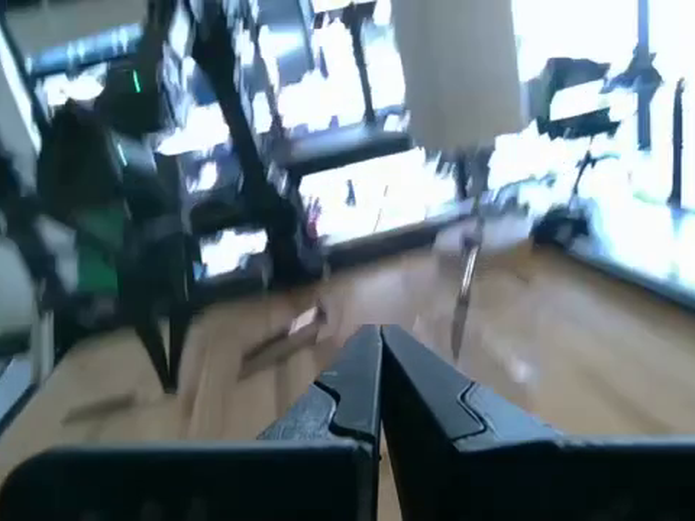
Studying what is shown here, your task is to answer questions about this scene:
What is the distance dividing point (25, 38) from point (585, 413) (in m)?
3.879

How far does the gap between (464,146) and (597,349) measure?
0.279m

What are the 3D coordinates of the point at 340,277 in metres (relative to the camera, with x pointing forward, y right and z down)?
(0.750, -0.011, 0.027)

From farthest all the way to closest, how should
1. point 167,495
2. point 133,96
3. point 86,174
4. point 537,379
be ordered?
point 537,379 → point 133,96 → point 86,174 → point 167,495

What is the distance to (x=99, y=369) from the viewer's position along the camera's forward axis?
2.023 feet

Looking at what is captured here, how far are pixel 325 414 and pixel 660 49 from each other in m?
3.901

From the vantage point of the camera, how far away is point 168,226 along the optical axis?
0.387 m

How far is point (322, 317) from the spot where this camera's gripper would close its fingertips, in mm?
524

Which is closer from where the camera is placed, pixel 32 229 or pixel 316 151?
pixel 32 229

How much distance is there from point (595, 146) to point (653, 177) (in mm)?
478

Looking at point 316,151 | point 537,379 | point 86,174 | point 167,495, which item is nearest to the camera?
point 167,495

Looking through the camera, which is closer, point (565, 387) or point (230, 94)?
point (565, 387)

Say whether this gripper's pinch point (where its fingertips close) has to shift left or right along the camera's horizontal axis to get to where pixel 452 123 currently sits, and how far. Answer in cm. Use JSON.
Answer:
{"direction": "right", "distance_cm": 11.9}

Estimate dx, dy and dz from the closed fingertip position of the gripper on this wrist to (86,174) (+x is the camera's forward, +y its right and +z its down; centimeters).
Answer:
(21.5, -19.2, -7.9)

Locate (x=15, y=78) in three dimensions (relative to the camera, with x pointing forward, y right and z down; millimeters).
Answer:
(2970, -2148, -1173)

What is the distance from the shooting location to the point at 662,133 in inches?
130.27

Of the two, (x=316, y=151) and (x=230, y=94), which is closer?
(x=230, y=94)

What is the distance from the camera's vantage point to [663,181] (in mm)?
3430

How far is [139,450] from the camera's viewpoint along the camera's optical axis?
3.5 cm

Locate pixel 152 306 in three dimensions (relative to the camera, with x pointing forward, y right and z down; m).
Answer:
(0.387, -0.162, 0.038)

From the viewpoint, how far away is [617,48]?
3062 millimetres

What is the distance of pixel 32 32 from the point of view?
3.050m

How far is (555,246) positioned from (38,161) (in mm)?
618

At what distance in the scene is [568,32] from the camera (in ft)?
9.960

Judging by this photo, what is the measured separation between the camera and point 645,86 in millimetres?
3059

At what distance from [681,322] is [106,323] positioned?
758mm

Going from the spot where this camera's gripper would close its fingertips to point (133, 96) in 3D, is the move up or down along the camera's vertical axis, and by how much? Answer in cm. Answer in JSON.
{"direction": "up", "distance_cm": 15.6}
